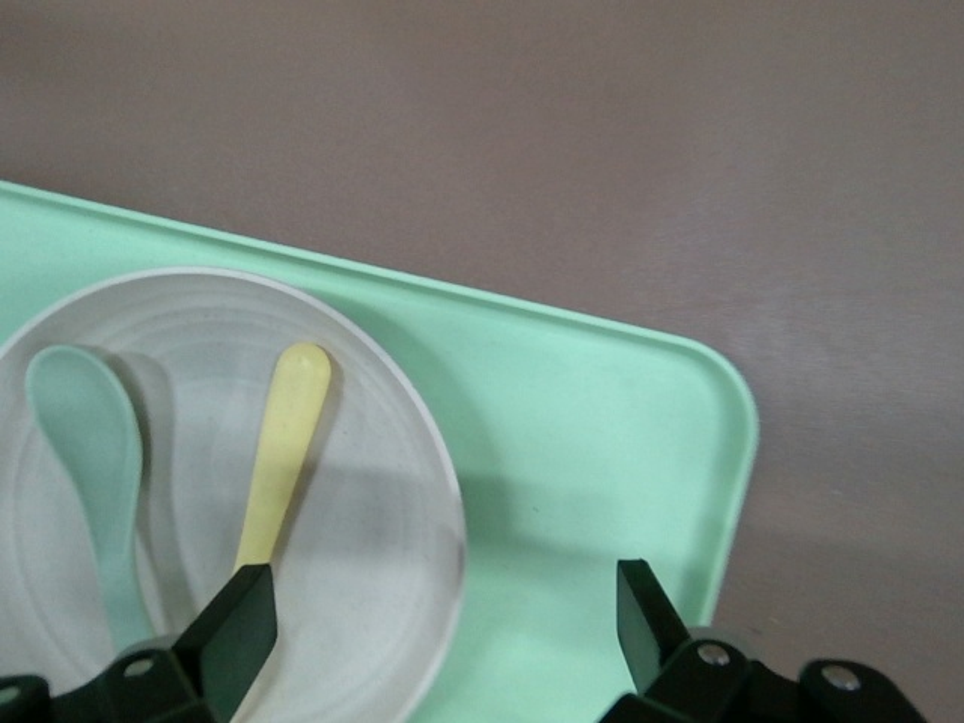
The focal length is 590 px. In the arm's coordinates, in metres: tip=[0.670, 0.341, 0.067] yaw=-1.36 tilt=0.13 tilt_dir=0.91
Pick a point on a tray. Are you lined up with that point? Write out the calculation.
Tray: pixel (600, 437)
Spot straight below the gripper: (469, 518)
Error right in the image ≈ 0.050 m
Error up in the image ≈ 0.029 m
Image right, in the arm's axes = (cos(yaw), sin(yaw)) = (cos(-1.36), sin(-1.36)) = (0.209, -0.978)
Image up, in the arm's axes = (-sin(yaw), cos(yaw)) = (0.978, 0.209)
Move = error right × image right + error up × image up = 0.050 × (0.209, -0.978) + 0.029 × (0.978, 0.209) = (0.039, -0.043) m
Target = tip + move = (0.670, 0.341) + (0.039, -0.043) = (0.709, 0.298) m
Length of the move = √(0.039² + (-0.043)²) = 0.058 m
Lined up (within 0.02 m)? 0.058 ≥ 0.02, so no
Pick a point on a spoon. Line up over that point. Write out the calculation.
Spoon: pixel (303, 369)
Spot straight below the gripper: (469, 518)
Error right in the image ≈ -0.059 m
Error up in the image ≈ 0.058 m
Image right, in the arm's axes = (cos(yaw), sin(yaw)) = (cos(-1.36), sin(-1.36)) = (0.209, -0.978)
Image up, in the arm's axes = (-sin(yaw), cos(yaw)) = (0.978, 0.209)
Move = error right × image right + error up × image up = -0.059 × (0.209, -0.978) + 0.058 × (0.978, 0.209) = (0.044, 0.070) m
Target = tip + move = (0.670, 0.341) + (0.044, 0.070) = (0.714, 0.411) m
Length of the move = √(0.044² + 0.070²) = 0.083 m
Lined up before the move (within 0.02 m)? 0.083 ≥ 0.02, so no
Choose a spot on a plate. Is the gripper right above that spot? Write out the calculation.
Plate: pixel (369, 565)
Spot straight below the gripper: (469, 518)
Error right in the image ≈ -0.040 m
Error up in the image ≈ -0.021 m
Image right, in the arm's axes = (cos(yaw), sin(yaw)) = (cos(-1.36), sin(-1.36)) = (0.209, -0.978)
Image up, in the arm's axes = (-sin(yaw), cos(yaw)) = (0.978, 0.209)
Move = error right × image right + error up × image up = -0.040 × (0.209, -0.978) + (-0.021) × (0.978, 0.209) = (-0.029, 0.035) m
Target = tip + move = (0.670, 0.341) + (-0.029, 0.035) = (0.641, 0.376) m
Length of the move = √((-0.029)² + 0.035²) = 0.045 m
Lined up (within 0.02 m)? 0.045 ≥ 0.02, so no
